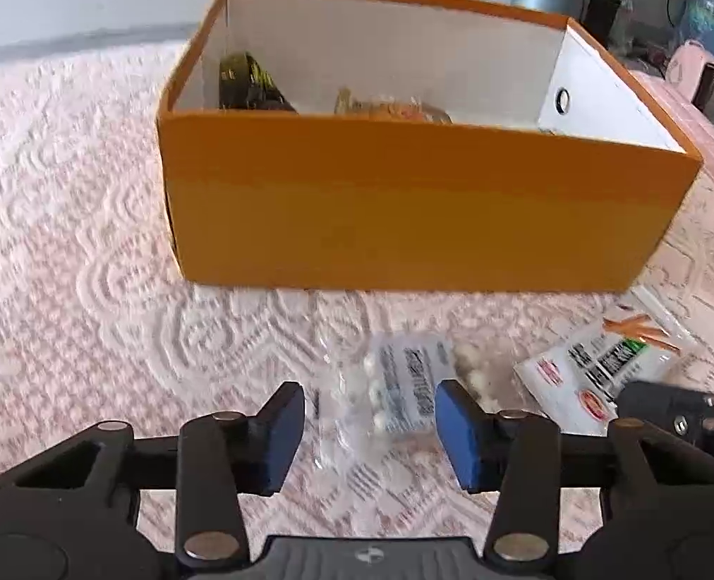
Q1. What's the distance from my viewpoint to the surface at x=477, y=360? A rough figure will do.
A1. 11 in

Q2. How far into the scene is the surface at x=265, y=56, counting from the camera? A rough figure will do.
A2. 16 in

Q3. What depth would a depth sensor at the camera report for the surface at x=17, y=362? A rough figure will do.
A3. 10 in

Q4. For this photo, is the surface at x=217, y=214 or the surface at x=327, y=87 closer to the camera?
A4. The surface at x=217, y=214

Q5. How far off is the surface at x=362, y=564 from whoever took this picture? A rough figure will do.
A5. 2 in

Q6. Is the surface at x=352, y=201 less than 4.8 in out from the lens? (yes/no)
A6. No

